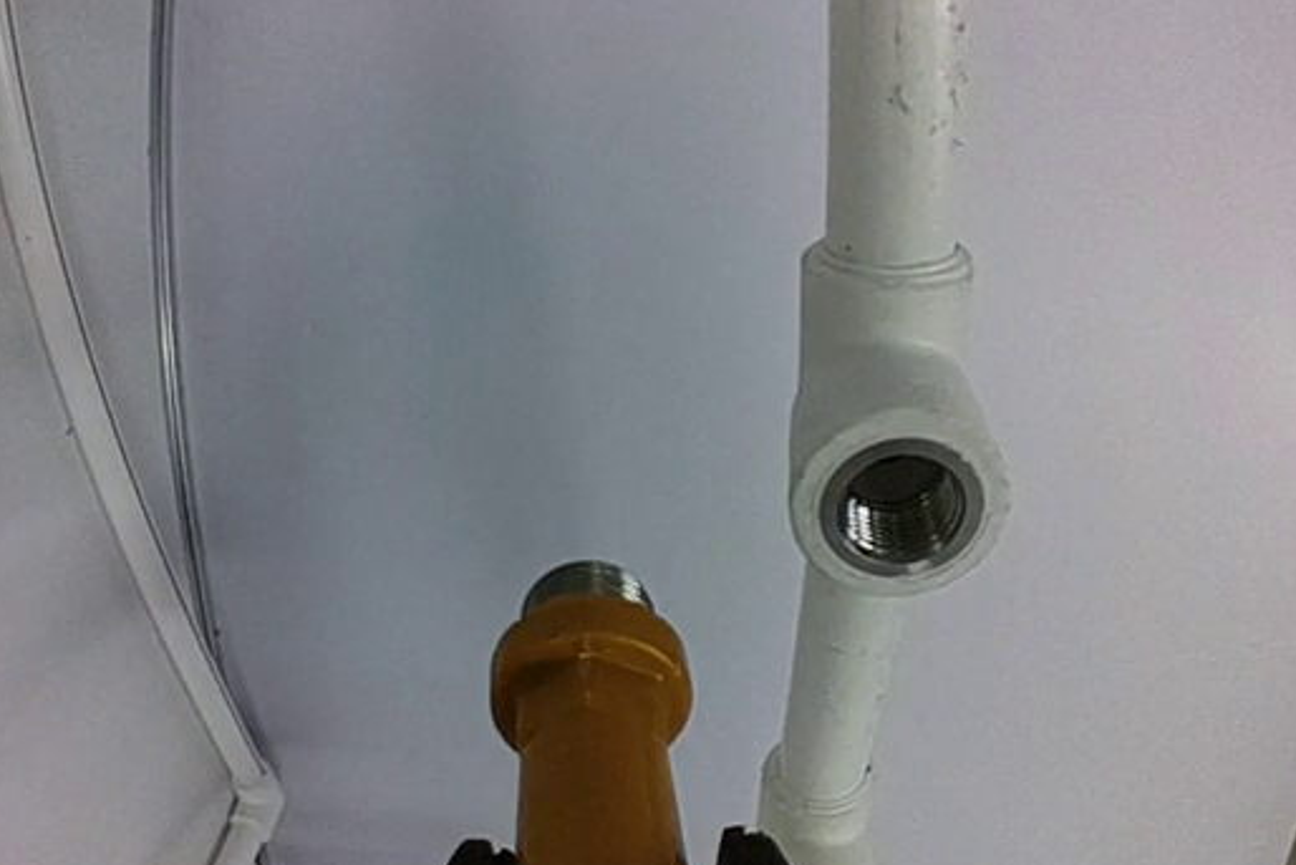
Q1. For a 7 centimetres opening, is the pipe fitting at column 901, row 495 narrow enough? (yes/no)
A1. yes

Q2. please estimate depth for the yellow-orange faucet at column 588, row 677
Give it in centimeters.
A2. 10.3

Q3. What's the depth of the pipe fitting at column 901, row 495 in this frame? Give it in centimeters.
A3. 15.0

